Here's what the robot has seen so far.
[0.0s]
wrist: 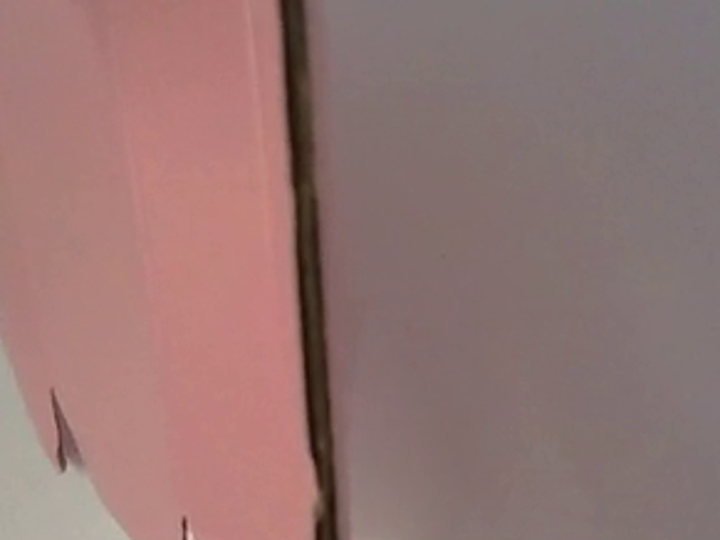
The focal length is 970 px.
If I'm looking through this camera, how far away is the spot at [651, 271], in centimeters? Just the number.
26.2
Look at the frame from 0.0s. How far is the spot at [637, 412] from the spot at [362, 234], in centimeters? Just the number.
9.8
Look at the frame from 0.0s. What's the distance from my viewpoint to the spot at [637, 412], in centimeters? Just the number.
25.6
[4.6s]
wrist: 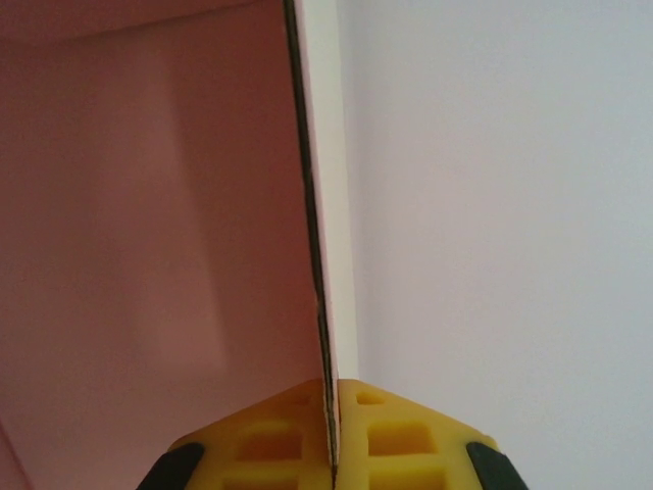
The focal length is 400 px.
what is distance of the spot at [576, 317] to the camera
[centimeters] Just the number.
42.9
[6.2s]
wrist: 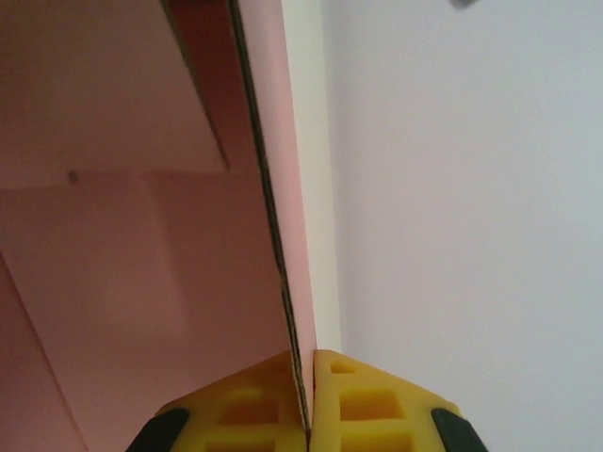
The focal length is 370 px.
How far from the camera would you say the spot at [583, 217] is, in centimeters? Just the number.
43.7
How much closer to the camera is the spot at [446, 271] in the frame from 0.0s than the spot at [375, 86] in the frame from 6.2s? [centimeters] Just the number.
19.3
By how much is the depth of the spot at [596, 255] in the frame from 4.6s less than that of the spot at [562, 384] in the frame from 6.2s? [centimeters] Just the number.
10.4
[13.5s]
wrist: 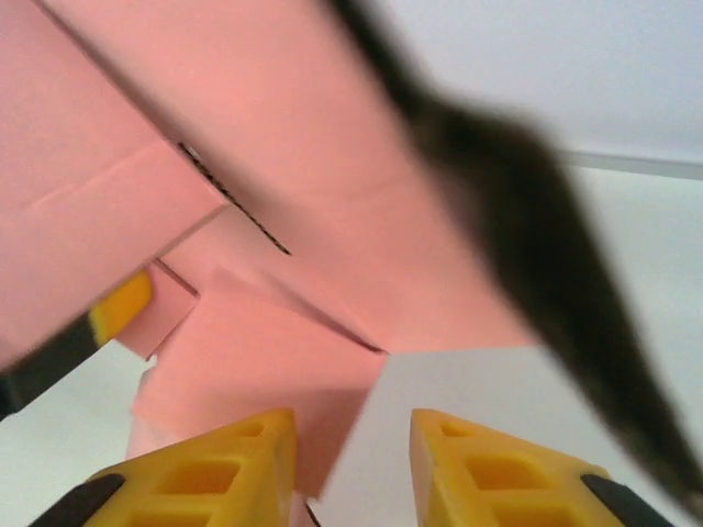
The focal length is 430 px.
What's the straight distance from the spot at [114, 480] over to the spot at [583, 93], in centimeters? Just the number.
46.7
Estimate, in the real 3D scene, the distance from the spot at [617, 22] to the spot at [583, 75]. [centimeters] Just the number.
5.0
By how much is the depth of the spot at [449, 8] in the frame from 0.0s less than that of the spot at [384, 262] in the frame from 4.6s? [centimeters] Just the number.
19.5
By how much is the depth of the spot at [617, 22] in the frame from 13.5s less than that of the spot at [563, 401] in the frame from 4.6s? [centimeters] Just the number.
11.3
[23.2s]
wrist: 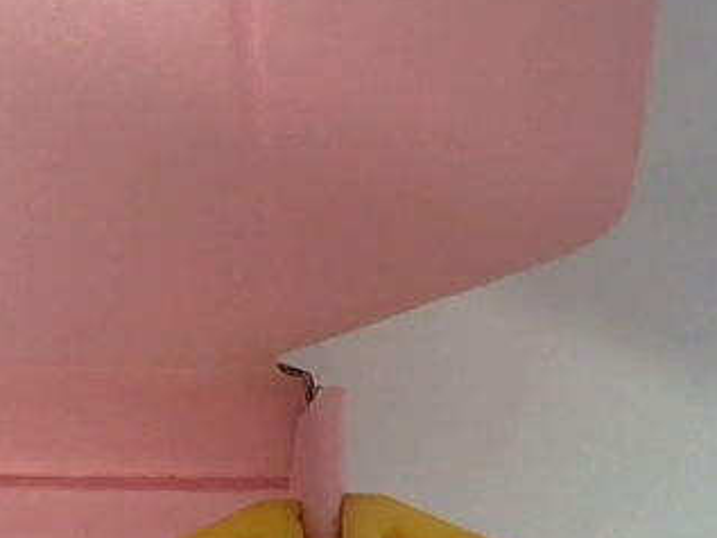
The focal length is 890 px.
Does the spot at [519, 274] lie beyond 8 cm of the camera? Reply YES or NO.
YES
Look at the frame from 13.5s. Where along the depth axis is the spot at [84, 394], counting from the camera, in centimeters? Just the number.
36.6
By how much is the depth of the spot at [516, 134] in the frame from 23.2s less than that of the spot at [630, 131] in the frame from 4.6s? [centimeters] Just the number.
20.2
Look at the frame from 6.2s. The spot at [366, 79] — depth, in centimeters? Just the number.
48.1
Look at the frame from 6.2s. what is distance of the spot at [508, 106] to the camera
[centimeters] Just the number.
43.1
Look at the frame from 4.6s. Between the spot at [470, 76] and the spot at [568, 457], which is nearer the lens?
spot at [470, 76]
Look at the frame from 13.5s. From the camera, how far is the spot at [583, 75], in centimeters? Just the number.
39.0
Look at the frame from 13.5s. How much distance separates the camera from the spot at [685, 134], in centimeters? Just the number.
39.0
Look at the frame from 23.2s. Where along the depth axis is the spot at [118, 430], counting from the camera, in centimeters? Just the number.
16.6
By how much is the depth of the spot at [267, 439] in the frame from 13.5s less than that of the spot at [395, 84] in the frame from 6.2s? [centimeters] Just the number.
39.5
